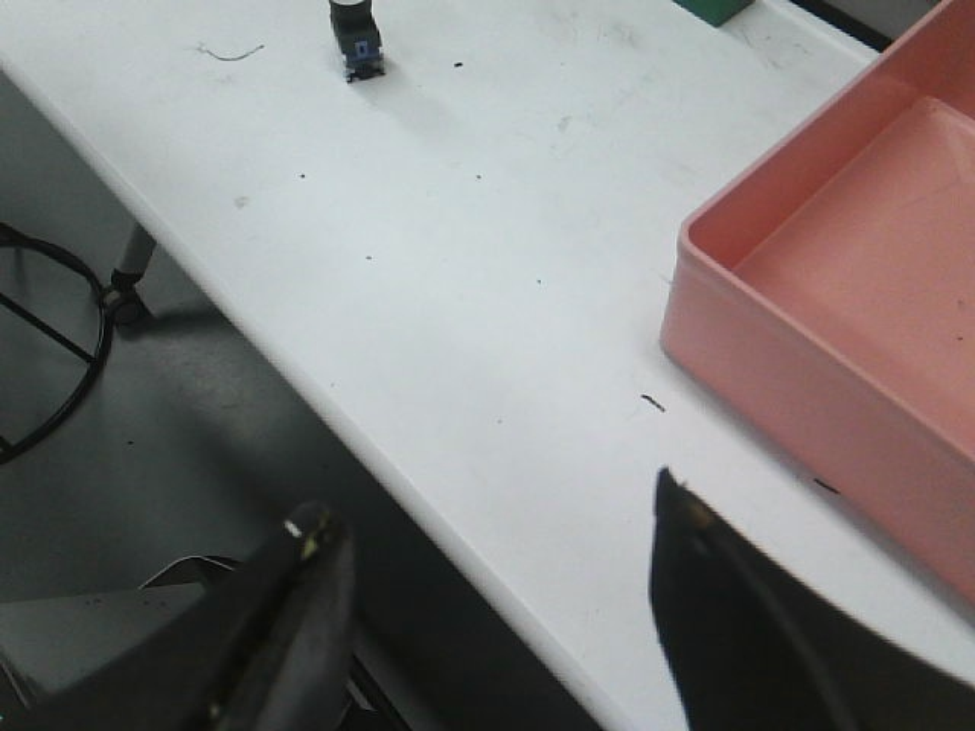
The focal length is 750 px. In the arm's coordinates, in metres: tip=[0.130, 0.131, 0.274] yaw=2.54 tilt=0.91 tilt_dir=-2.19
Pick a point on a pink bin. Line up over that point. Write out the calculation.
Pink bin: at (820, 308)
Spot straight below the gripper: (489, 722)
Gap right in the picture ~ 0.199 m
Gap up in the picture ~ 0.217 m
Picture right, in the arm's axes = (cos(yaw), sin(yaw)) = (cos(2.54), sin(2.54)) = (-0.824, 0.566)
Picture up, in the arm's axes = (-sin(yaw), cos(yaw)) = (-0.566, -0.824)
Move = gap right * picture right + gap up * picture up = 0.199 * (-0.824, 0.566) + 0.217 * (-0.566, -0.824) = (-0.287, -0.066) m
Target = tip + move = (0.130, 0.131) + (-0.287, -0.066) = (-0.157, 0.065) m
Length of the move = sqrt((-0.287)**2 + (-0.066)**2) = 0.294 m
Lined up to begin with (within 0.02 m)? 0.294 >= 0.02, so no
